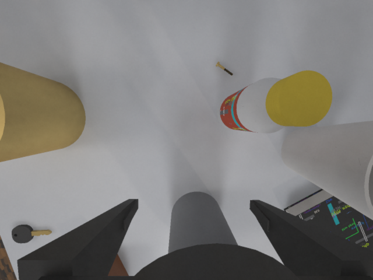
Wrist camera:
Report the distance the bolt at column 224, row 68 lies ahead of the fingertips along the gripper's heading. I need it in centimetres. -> 6.4 centimetres.
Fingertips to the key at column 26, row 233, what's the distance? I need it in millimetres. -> 232 millimetres.
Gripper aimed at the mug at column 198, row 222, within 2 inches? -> Yes.
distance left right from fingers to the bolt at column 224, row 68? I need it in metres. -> Right: 0.040 metres.
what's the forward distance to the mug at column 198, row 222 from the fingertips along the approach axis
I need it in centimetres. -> 0.8 centimetres.
